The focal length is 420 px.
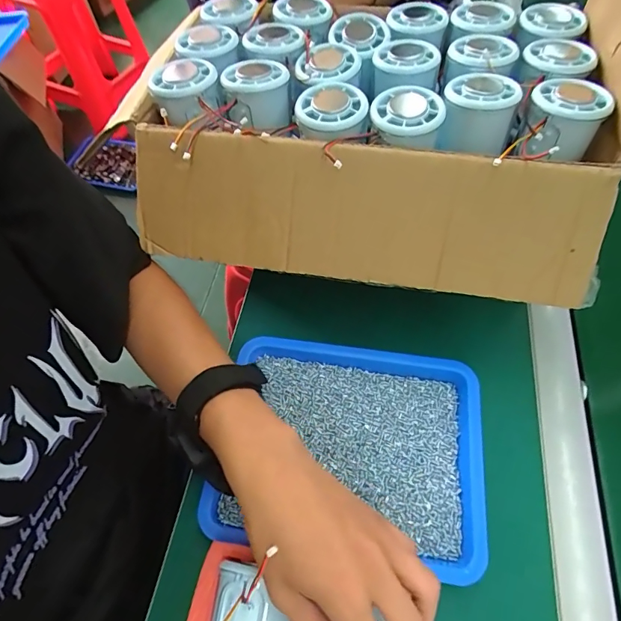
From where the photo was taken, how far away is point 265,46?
36.8cm

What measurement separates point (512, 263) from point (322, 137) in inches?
7.12

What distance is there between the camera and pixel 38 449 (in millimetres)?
290

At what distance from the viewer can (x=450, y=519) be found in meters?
0.332

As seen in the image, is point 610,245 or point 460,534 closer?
point 460,534

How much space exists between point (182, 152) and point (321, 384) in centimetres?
23.1

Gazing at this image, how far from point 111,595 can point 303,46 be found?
1.670ft

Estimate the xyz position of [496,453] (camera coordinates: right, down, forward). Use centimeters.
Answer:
(17.4, 13.4, 39.8)

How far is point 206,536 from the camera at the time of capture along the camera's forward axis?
31.9cm

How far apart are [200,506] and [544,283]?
32.1 centimetres

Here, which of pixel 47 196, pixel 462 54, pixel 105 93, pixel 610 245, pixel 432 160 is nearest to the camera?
pixel 47 196

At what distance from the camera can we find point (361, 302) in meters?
0.462

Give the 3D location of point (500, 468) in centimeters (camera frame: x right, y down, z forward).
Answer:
(17.6, 14.6, 39.1)

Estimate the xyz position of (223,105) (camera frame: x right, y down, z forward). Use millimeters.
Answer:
(-74, -174, 361)

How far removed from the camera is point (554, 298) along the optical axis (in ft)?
1.096

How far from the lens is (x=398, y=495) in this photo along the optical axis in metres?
0.347

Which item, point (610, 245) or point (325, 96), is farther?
point (610, 245)

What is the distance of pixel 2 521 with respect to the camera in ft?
0.894

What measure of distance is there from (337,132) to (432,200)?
9.1cm

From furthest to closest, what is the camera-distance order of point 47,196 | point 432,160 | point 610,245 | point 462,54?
1. point 610,245
2. point 462,54
3. point 432,160
4. point 47,196

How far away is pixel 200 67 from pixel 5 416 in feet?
0.980

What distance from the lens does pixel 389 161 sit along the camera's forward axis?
0.320 metres
